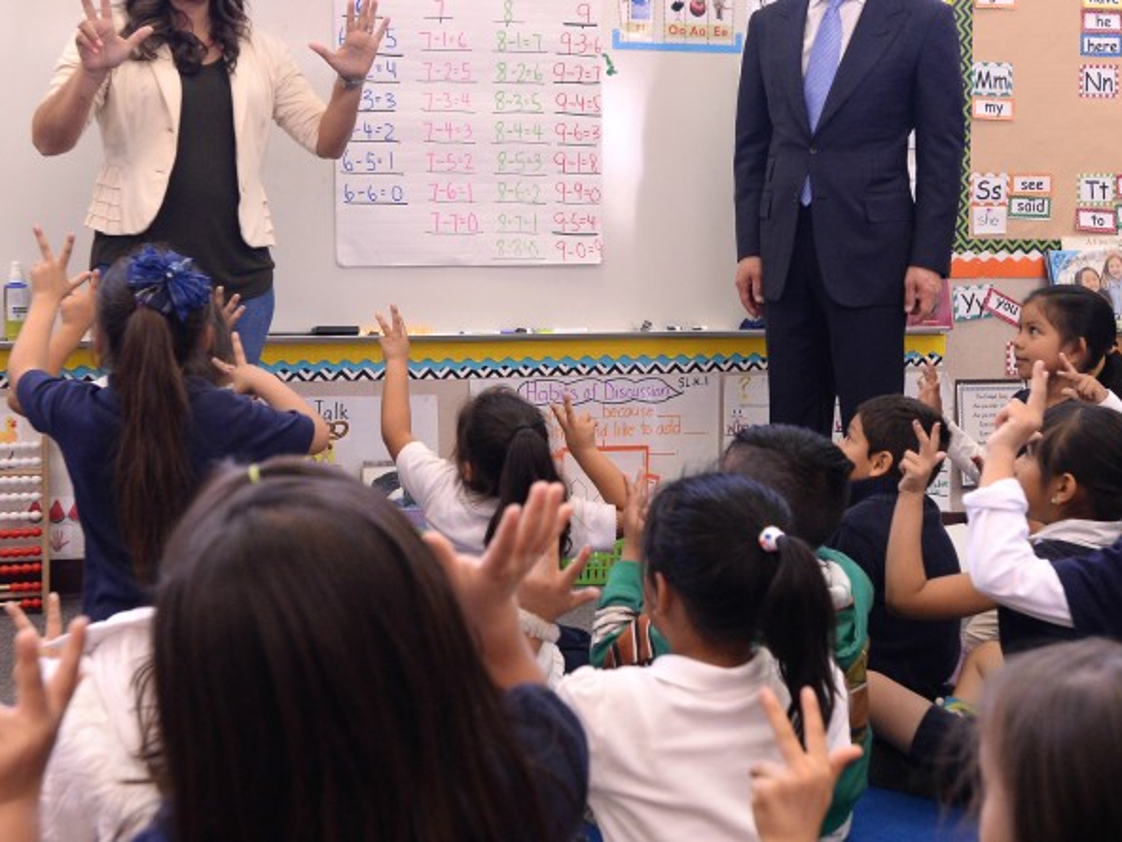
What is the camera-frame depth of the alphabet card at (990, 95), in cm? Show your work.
Opposite edges: (992, 61), (992, 120)
Real size parallel to the image plane ≈ 18.4 cm
Size in pixels = 120 − 61 = 59 px
Focal length ≈ 1330 px
Distance = focal length × real size ÷ size in pixels = 1330 × 18.4 ÷ 59 = 414.8 cm
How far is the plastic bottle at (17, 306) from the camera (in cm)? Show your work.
Opposite edges: (14, 261), (14, 340)
Real size parallel to the image plane ≈ 20.2 cm
Size in pixels = 340 − 261 = 79 px
Distance = focal length × real size ÷ size in pixels = 1330 × 20.2 ÷ 79 = 340.1 cm
